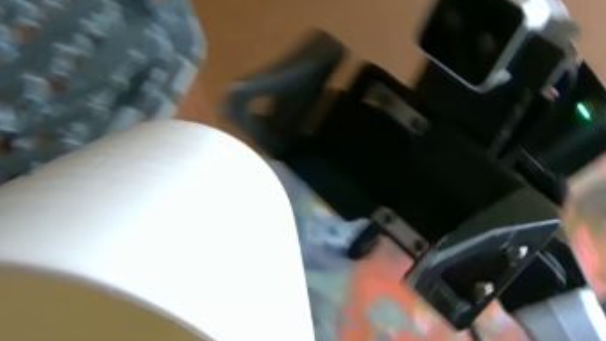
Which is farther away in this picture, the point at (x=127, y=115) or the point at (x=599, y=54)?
the point at (x=599, y=54)

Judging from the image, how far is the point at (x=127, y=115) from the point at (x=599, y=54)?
75.0 cm

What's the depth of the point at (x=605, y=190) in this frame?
104.6 cm

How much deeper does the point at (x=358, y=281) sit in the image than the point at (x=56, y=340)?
103.3 cm

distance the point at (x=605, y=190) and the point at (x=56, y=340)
109.7 cm

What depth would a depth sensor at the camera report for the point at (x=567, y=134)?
31.8 cm

